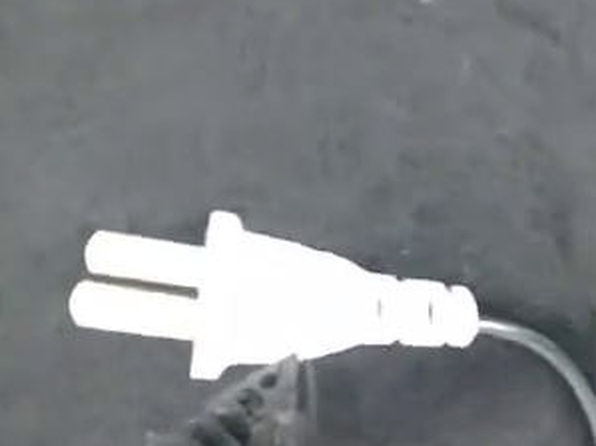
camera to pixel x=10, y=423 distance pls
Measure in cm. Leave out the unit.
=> 14.5
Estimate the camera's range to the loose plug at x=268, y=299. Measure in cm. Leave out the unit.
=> 13.3
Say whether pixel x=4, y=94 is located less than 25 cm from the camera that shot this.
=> yes
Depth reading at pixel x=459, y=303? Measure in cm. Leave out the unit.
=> 13.3
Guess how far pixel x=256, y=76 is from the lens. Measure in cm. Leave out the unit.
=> 12.0
